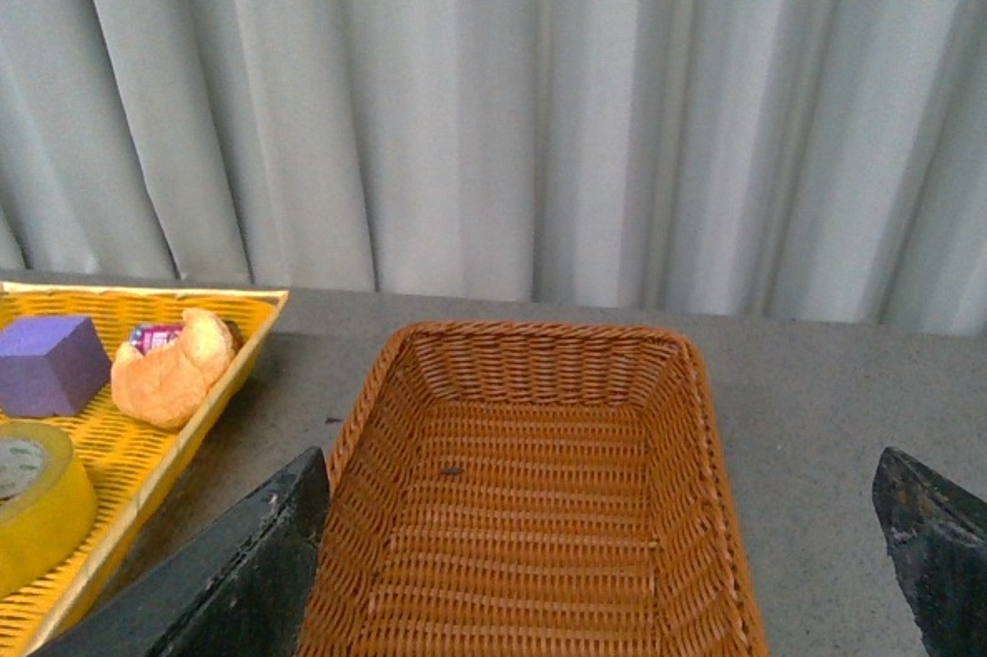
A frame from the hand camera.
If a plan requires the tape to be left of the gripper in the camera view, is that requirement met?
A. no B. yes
B. yes
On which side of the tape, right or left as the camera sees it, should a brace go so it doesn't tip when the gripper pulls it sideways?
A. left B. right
B. right
